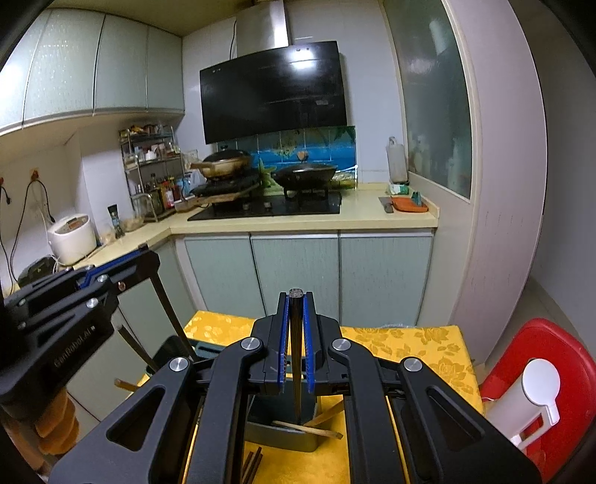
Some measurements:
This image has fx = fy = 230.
The image puts the spot at pixel (146, 302) at a depth of 33.2 in.
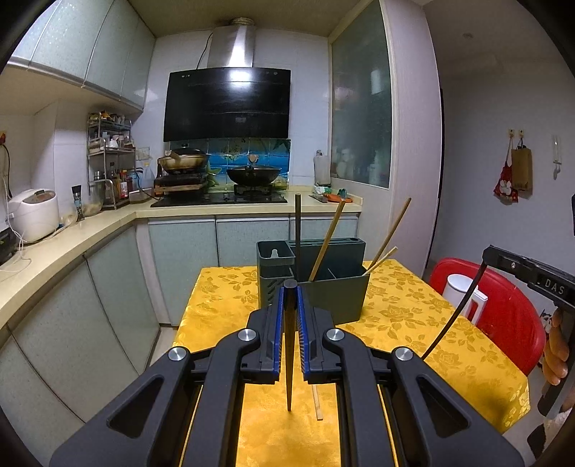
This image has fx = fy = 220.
The image puts the spot at pixel (444, 149) at a depth of 69.4 in.
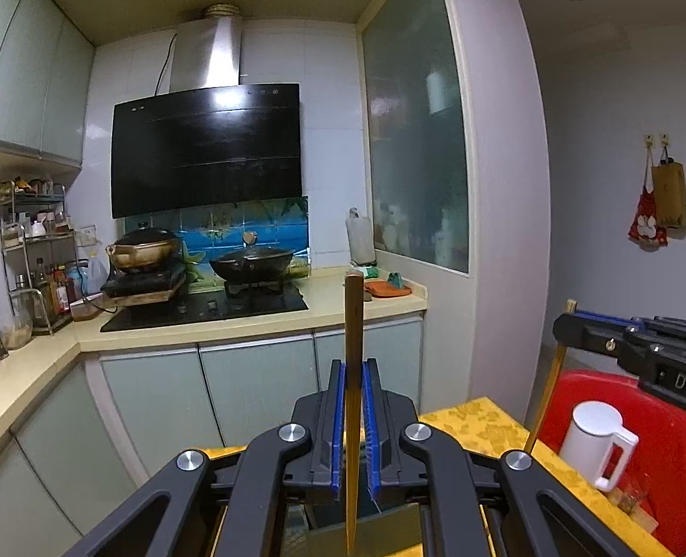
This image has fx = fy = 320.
The image puts the spot at pixel (570, 233) at a depth of 69.2 in.
